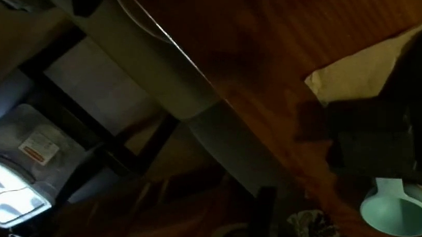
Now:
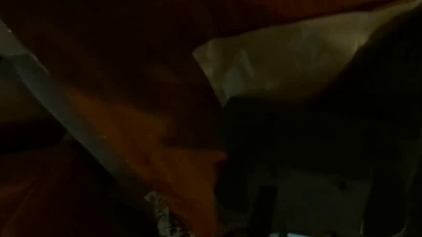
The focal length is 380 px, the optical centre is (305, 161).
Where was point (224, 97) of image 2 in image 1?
[325, 103]
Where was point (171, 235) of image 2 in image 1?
out of view
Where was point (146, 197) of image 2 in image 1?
[289, 220]
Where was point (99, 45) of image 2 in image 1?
[257, 88]
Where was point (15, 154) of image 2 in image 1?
[191, 195]
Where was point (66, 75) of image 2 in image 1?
[242, 108]
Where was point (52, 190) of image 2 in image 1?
[219, 220]
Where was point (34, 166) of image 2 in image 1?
[205, 202]
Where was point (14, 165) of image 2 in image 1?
[191, 204]
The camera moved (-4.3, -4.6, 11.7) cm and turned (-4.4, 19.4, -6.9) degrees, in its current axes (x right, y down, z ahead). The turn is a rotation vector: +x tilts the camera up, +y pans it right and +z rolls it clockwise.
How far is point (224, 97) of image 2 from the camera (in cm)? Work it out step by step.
Same point in image 1: (325, 103)
Lens distortion: small
With the camera's turn undone = (325, 103) rotated by (4.4, -19.4, 6.9) degrees = (202, 65)
Disparity in y = 65 − 97 = -32 px
Pixels from centre = 65 − 161 = -96 px
Depth = (focal length × move down − pixels from centre × move ahead) ÷ disparity = (380 × (-4.6) − (-96) × 11.7) ÷ (-32) = (-1748 − (-1123.2)) ÷ (-32) = -624.8 ÷ (-32) = 19.5 cm
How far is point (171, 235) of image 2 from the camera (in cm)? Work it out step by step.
Same point in image 1: out of view, so can't triangulate
Depth by eye ≈ 124.6 cm
